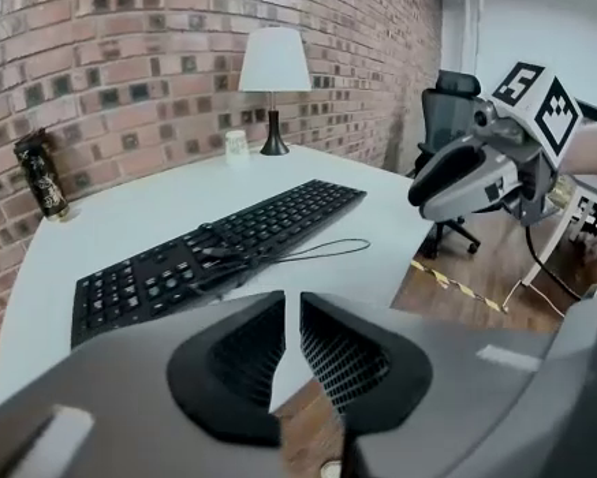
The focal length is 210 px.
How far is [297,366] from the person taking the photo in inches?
6.96

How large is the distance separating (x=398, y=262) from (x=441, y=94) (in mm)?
1531

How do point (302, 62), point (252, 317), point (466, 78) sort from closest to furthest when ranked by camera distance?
point (252, 317) → point (302, 62) → point (466, 78)

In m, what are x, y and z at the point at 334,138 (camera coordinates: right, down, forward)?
(0.189, -0.512, 0.971)

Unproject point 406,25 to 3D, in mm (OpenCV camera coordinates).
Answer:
(864, -1558, 942)

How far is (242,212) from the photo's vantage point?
317 millimetres

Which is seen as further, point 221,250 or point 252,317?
point 221,250

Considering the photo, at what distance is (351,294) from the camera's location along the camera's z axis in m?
0.235

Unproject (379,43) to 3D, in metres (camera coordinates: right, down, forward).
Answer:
(0.509, -1.140, 0.846)

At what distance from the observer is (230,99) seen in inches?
20.82

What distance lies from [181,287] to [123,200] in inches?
14.25

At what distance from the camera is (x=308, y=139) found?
84.9cm

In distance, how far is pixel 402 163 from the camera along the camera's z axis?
1.882 meters

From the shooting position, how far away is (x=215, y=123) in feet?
1.780

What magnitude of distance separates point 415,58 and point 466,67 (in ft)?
3.358

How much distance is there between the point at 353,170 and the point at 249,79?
36.9 centimetres

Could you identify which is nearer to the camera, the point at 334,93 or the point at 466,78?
the point at 334,93

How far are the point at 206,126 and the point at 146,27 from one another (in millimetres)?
327

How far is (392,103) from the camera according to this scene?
4.103ft

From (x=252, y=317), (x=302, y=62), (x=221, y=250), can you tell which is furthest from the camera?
(x=302, y=62)

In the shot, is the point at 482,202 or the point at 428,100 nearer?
the point at 482,202

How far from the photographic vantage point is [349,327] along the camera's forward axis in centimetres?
8.1

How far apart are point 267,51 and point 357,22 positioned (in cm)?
76.8
